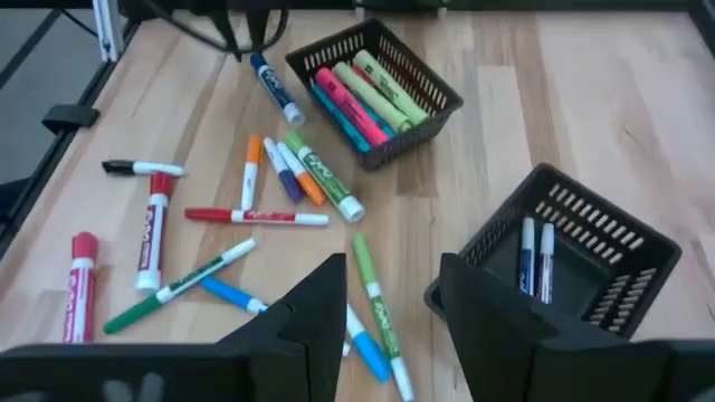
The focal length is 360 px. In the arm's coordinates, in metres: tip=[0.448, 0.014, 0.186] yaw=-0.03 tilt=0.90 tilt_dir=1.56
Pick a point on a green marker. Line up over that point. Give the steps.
Green marker: pixel (148, 306)
Where the gripper would land: (378, 357)
Gap right in the image ≈ -0.190 m
Gap up in the image ≈ 0.039 m
Image right, in the arm's axes = (cos(yaw), sin(yaw)) = (cos(-0.03), sin(-0.03)) = (1.000, -0.030)
Image up, in the arm's axes = (-sin(yaw), cos(yaw)) = (0.030, 1.000)
Move = gap right × image right + gap up × image up = -0.190 × (1.000, -0.030) + 0.039 × (0.030, 1.000) = (-0.189, 0.045) m
New position = tip + move = (0.448, 0.014) + (-0.189, 0.045) = (0.259, 0.059) m
Length of the move = √((-0.189)² + 0.045²) = 0.194 m
Lined up to begin with (within 0.02 m)? 0.194 ≥ 0.02, so no
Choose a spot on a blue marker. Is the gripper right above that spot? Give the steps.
Blue marker: pixel (266, 74)
Where the gripper would land: (378, 357)
Gap right in the image ≈ -0.122 m
Gap up in the image ≈ 0.297 m
Image right, in the arm's axes = (cos(yaw), sin(yaw)) = (cos(-0.03), sin(-0.03)) = (1.000, -0.030)
Image up, in the arm's axes = (-sin(yaw), cos(yaw)) = (0.030, 1.000)
Move = gap right × image right + gap up × image up = -0.122 × (1.000, -0.030) + 0.297 × (0.030, 1.000) = (-0.113, 0.301) m
New position = tip + move = (0.448, 0.014) + (-0.113, 0.301) = (0.335, 0.315) m
Length of the move = √((-0.113)² + 0.301²) = 0.322 m
Lined up (within 0.02 m)? 0.322 ≥ 0.02, so no
